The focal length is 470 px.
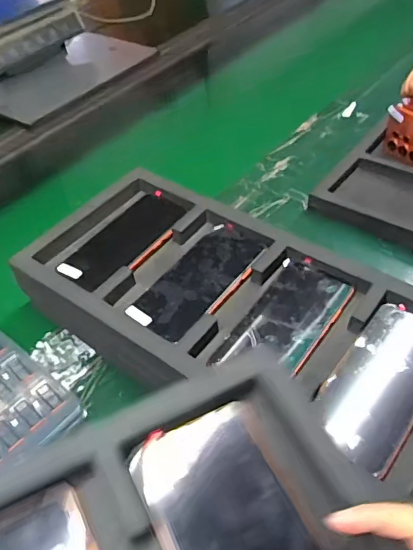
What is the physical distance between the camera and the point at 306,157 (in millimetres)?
818

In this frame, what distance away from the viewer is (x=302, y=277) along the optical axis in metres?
0.513

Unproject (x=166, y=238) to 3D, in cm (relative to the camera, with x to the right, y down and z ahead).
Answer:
(-5.0, -4.4, 58.2)

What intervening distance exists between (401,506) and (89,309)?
34.1 centimetres

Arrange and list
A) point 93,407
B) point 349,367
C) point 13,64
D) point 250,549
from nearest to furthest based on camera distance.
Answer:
point 250,549 → point 349,367 → point 93,407 → point 13,64

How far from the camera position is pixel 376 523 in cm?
23.8

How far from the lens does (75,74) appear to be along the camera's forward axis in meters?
1.232

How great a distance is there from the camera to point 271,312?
1.574 ft

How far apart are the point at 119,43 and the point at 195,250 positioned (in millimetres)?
877

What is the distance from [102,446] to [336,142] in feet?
2.474

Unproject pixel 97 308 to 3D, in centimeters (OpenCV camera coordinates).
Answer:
(-11.4, 3.5, 48.6)

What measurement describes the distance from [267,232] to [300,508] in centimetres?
34.6

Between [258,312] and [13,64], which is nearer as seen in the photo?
[258,312]

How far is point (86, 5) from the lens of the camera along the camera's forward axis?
1.566m

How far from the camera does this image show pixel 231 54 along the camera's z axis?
2.132 m

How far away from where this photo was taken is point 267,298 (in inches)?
19.35

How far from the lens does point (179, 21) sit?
1.725 m

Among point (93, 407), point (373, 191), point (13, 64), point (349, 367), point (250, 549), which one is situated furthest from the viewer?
point (13, 64)

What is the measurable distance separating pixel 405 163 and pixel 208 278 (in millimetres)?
437

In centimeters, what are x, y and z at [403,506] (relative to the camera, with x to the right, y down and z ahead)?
(10.2, 12.1, 24.1)

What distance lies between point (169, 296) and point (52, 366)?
0.176 m

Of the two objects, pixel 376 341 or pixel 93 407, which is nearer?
pixel 376 341

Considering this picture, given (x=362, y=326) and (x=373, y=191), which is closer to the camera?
(x=362, y=326)
